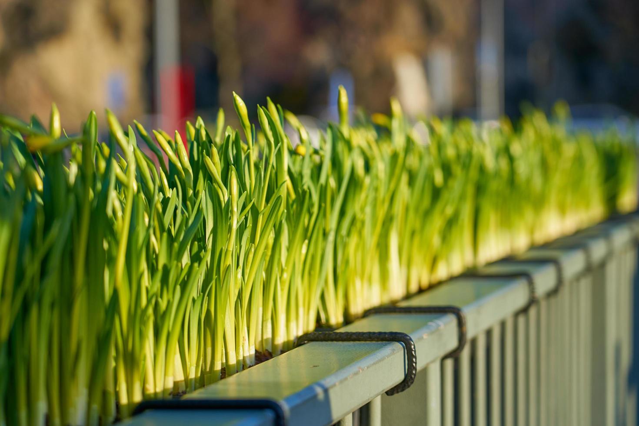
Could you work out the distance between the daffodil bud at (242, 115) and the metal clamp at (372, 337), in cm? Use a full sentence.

The actual distance between the daffodil bud at (242, 115) and the metal clamp at (372, 337) is close to 21.4 cm.

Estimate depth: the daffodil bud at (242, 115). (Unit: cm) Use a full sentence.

The depth of the daffodil bud at (242, 115) is 108.4 cm.

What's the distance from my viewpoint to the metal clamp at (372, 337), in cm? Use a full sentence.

The metal clamp at (372, 337) is at a depth of 103.9 cm.

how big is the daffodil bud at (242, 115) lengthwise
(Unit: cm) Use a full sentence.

Judging from the image, the daffodil bud at (242, 115) is about 4.2 cm long.

